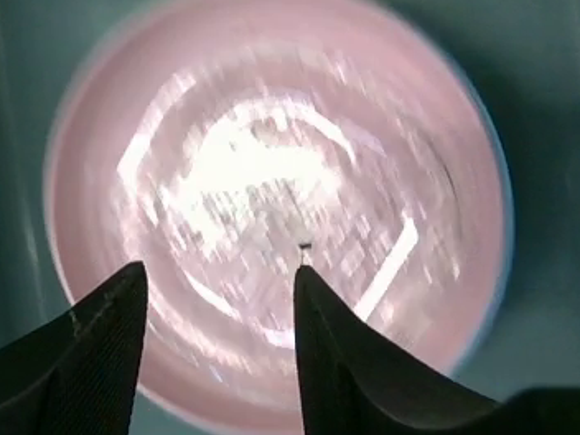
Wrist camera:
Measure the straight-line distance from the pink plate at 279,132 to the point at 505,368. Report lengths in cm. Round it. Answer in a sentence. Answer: A straight line from the pink plate at 279,132 to the point at 505,368 would be 14 centimetres long.
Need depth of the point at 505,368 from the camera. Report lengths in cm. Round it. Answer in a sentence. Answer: The distance from the camera to the point at 505,368 is 30 centimetres.
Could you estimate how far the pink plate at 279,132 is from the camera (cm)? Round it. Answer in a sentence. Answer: The range from the camera to the pink plate at 279,132 is 28 centimetres.
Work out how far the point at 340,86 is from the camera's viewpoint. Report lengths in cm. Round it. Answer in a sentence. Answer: From where the picture was taken, the point at 340,86 is about 26 centimetres away.
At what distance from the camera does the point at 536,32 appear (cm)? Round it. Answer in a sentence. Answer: The point at 536,32 lies at roughly 27 centimetres from the camera.
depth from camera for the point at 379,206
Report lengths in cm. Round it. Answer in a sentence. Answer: Looking through the camera, the point at 379,206 is about 27 centimetres away.
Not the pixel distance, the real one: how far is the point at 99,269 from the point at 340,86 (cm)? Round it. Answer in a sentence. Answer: The point at 99,269 and the point at 340,86 are 14 centimetres apart.
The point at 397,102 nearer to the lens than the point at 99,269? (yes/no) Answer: Yes
